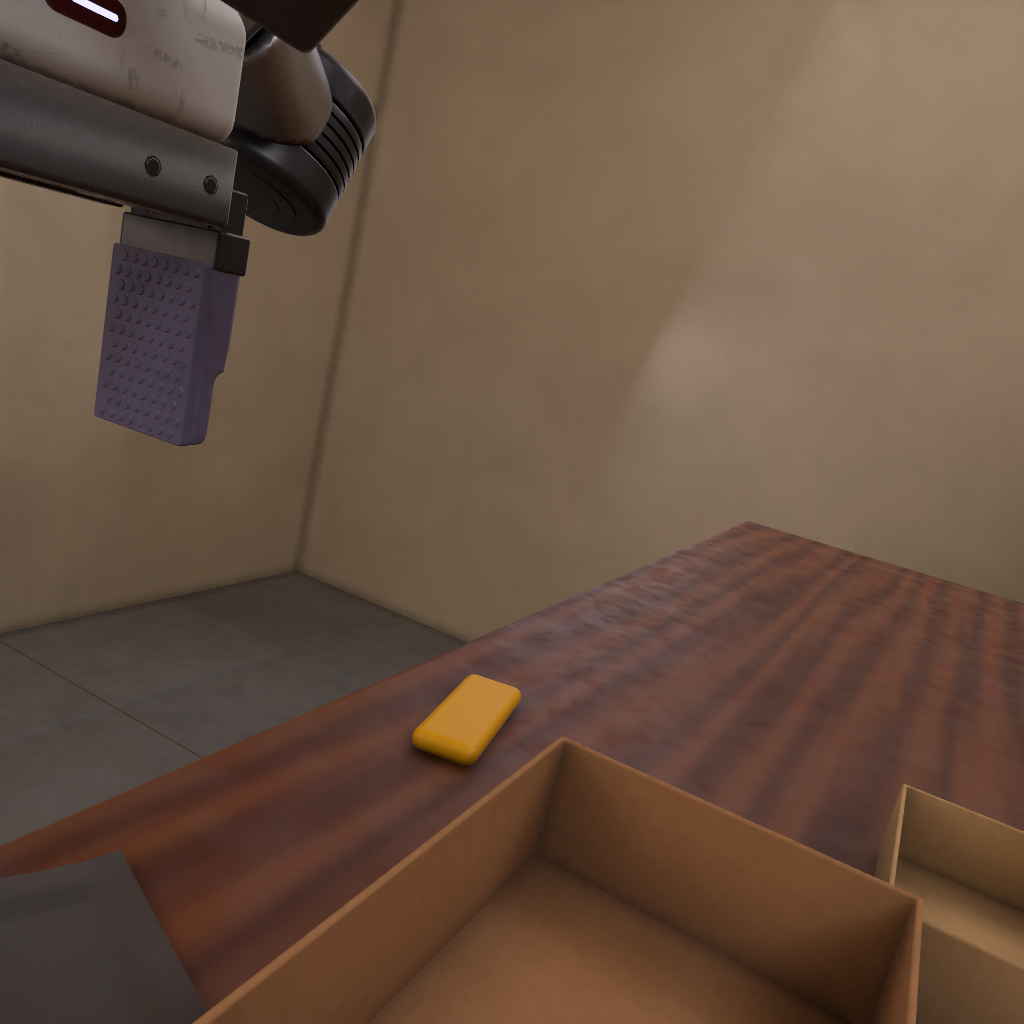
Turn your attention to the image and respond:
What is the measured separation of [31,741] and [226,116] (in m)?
2.01

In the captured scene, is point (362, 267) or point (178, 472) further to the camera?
point (362, 267)

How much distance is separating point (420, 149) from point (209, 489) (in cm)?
136.4

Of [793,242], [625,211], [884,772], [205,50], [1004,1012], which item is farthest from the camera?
[625,211]

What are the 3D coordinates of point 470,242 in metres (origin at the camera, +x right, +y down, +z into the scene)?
(-0.140, -0.909, 2.864)

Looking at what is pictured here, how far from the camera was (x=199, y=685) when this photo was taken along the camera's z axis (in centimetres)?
227.0

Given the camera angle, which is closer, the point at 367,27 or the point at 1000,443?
the point at 1000,443

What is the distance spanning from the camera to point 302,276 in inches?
114.25

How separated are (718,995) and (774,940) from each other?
34mm

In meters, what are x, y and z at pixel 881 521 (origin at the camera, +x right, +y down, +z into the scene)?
(1.022, 0.026, 2.349)

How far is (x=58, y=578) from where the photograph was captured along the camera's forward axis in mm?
2412

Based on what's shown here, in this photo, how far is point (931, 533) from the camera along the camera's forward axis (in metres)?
2.29

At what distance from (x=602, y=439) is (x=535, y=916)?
2.39 m

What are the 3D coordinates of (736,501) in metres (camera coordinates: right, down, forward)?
(0.668, -0.031, 2.527)

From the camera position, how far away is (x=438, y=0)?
284.2 centimetres

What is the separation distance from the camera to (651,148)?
8.383ft

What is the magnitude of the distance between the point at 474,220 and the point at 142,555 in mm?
1529

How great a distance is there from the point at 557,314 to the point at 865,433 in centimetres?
101.0

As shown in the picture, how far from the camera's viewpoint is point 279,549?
3.21 metres

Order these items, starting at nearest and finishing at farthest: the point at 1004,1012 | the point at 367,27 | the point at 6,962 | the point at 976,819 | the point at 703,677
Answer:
the point at 6,962
the point at 1004,1012
the point at 976,819
the point at 703,677
the point at 367,27

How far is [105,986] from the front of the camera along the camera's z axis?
0.28 m

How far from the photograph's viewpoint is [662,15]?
250.7 centimetres
